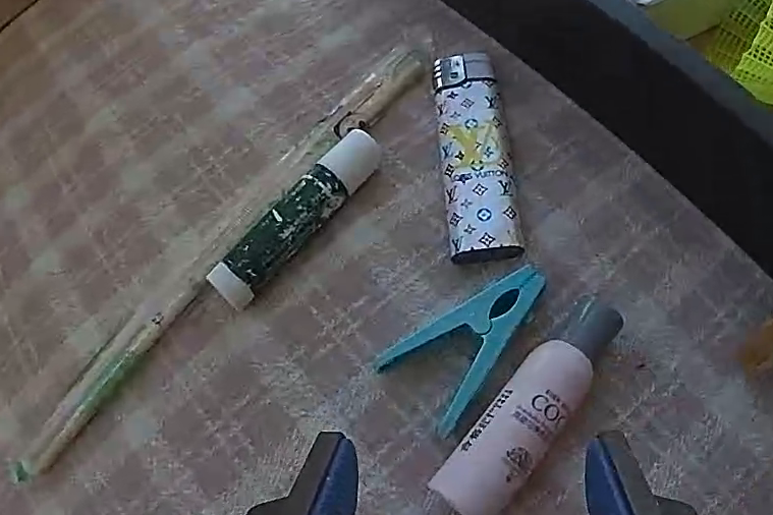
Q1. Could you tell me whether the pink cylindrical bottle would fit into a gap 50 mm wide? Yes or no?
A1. Yes.

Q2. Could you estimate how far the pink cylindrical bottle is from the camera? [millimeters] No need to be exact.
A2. 161 mm.

